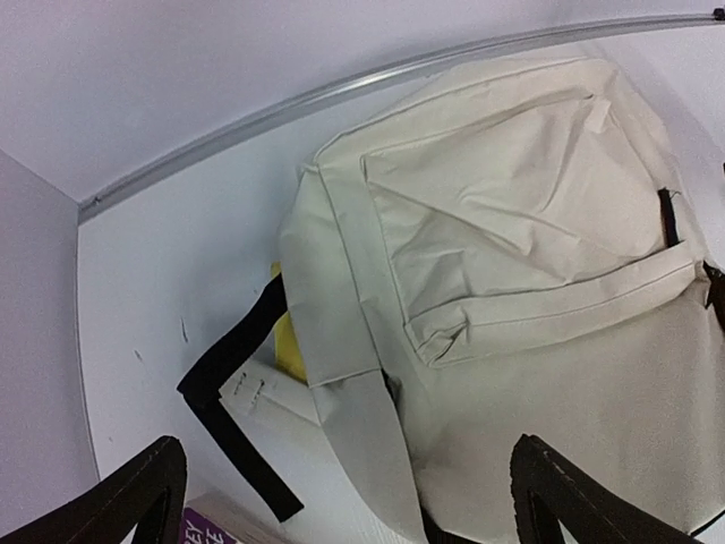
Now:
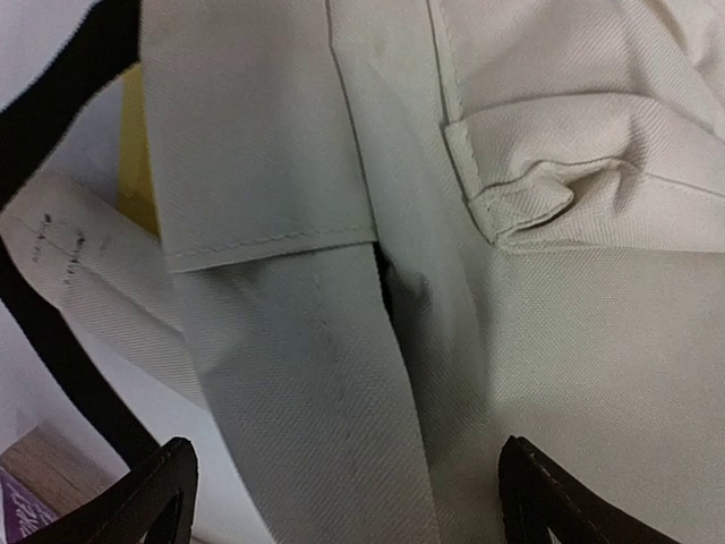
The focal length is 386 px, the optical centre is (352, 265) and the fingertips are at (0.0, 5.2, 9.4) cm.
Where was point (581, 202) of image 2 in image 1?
[455, 342]
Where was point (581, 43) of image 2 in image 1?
[447, 281]
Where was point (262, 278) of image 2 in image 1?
[343, 385]
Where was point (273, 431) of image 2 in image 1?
[352, 444]
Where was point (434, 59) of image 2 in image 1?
[398, 300]
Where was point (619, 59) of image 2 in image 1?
[461, 283]
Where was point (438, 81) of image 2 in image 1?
[400, 308]
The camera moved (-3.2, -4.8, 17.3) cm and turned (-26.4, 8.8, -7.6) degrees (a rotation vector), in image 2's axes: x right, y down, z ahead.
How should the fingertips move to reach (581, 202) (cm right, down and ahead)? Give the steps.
In image 1: (455, 342)
Lens distortion: too large to triangulate
Depth by eye ≈ 8.5 cm
Right of the camera ≈ 5.8 cm
Down from the camera ≈ -1.6 cm
Offset = (right, down, depth) - fingertips = (5.8, -1.6, 8.5) - (0.0, 5.2, 9.4) = (5.8, -6.8, -0.9) cm
Between the fingers? no
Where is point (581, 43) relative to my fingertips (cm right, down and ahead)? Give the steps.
In image 1: (447, 281)
Lens distortion: too large to triangulate
Depth by eye ≈ 8.2 cm
Right of the camera ≈ 6.3 cm
Down from the camera ≈ -6.1 cm
Offset = (right, down, depth) - fingertips = (6.3, -6.1, 8.2) - (0.0, 5.2, 9.4) = (6.3, -11.3, -1.2) cm
Between the fingers? no
